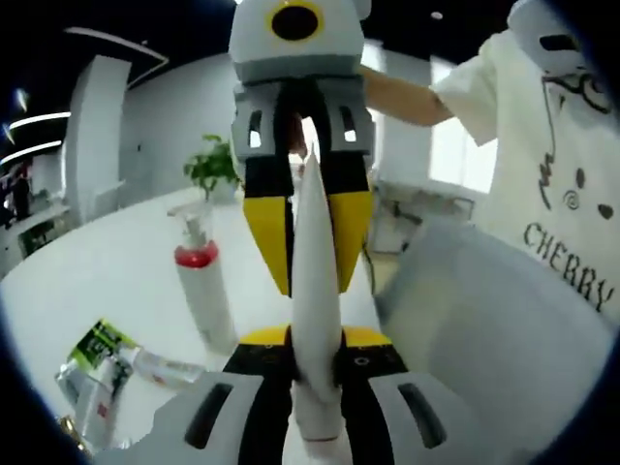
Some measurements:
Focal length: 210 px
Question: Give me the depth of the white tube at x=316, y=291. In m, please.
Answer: Approximately 0.081 metres.

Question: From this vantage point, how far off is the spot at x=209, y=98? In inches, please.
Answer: About 80.0 inches from the camera.

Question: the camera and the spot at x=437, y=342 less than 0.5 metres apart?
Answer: Yes

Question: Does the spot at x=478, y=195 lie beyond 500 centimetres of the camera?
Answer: No

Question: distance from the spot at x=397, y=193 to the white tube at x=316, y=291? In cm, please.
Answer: roughly 240.4 centimetres

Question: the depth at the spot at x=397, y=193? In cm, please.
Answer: Estimated at 223.5 centimetres.

